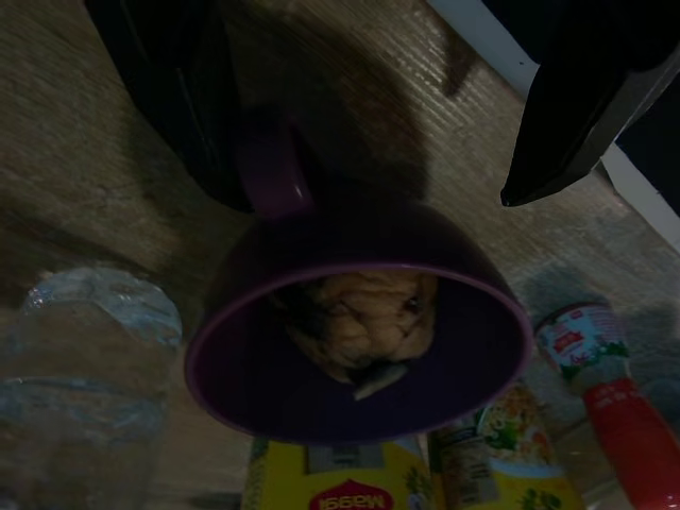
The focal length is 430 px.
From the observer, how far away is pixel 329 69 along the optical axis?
0.123 m

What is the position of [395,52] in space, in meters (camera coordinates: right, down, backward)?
(0.016, -0.056, -0.122)

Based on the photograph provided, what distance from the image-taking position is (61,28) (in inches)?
4.38

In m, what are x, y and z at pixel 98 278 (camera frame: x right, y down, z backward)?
(-0.092, 0.011, -0.164)

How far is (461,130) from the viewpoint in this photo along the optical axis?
0.140 m

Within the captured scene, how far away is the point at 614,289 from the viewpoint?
0.198m

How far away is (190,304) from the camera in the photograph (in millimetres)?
180

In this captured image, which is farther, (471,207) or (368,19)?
(471,207)

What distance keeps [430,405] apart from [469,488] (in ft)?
0.259

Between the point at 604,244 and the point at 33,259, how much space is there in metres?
0.225

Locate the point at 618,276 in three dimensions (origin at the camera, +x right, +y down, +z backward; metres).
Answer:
(0.124, 0.012, -0.192)

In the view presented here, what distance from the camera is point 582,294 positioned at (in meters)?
0.198

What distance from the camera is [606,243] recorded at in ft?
0.586

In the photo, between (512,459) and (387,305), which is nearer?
(387,305)

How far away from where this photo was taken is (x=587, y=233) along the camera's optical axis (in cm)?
17.3

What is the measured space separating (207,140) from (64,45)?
80mm

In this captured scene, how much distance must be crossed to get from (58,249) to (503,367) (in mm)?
157

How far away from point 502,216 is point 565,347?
8.3cm

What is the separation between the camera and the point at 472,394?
131mm

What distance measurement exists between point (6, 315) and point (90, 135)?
0.091 meters

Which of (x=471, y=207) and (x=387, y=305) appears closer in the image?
(x=387, y=305)
